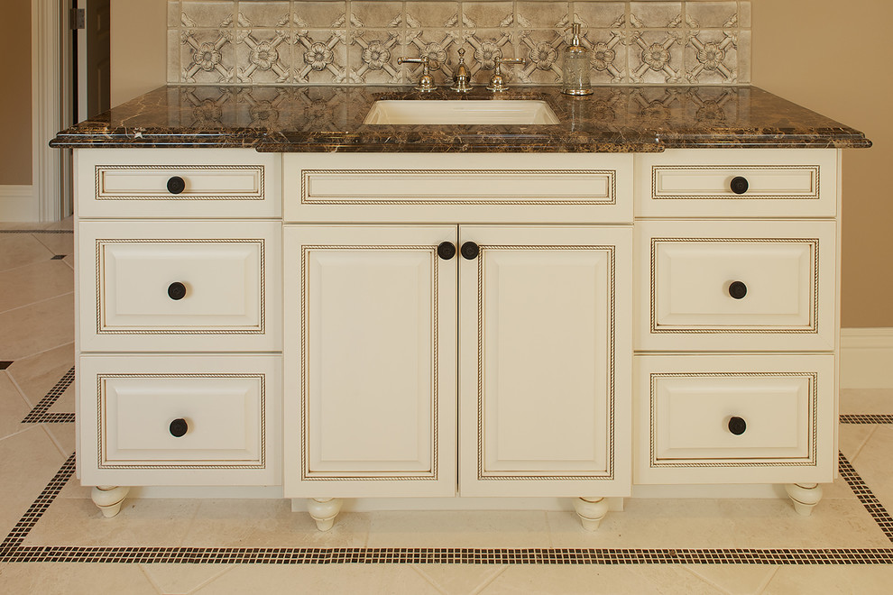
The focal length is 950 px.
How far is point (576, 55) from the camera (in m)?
2.293
